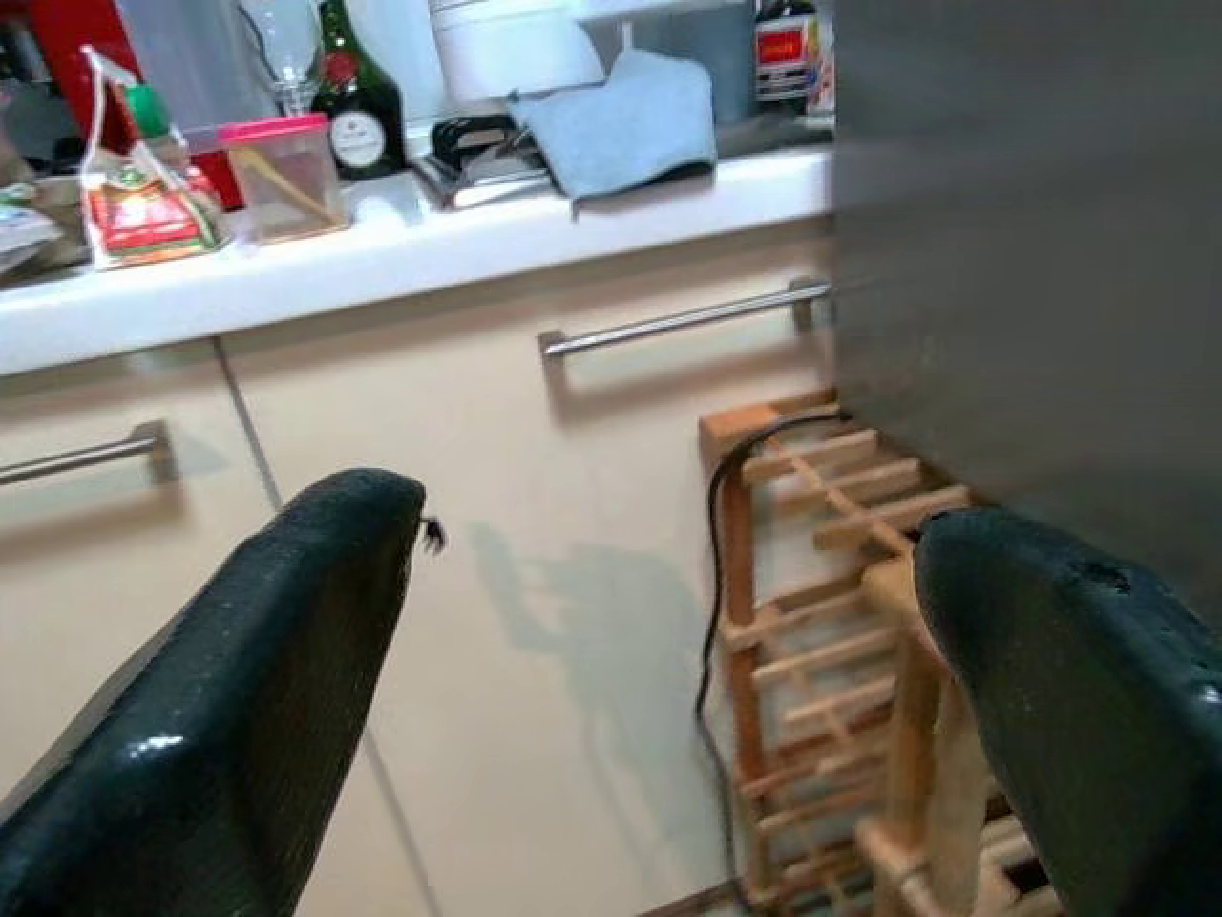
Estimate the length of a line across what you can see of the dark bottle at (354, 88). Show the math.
Physical span: about 8.0 cm
Endpoints: (316, 91), (396, 86)
Span in the image = sqrt((396 - 316)^2 + (91 - 86)^2) = 80 px
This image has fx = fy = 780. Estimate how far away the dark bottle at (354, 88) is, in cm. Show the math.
Depth = focal length * physical span / span in the image = 780 * 8.0 / 80 = 78.0 cm
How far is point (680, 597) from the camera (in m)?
0.605
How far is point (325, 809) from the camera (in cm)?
7.8
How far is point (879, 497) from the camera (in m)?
0.470
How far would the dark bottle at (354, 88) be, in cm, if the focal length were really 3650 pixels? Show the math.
Depth = focal length * physical span / span in the image = 3650 * 8.0 / 80 = 365.0 cm
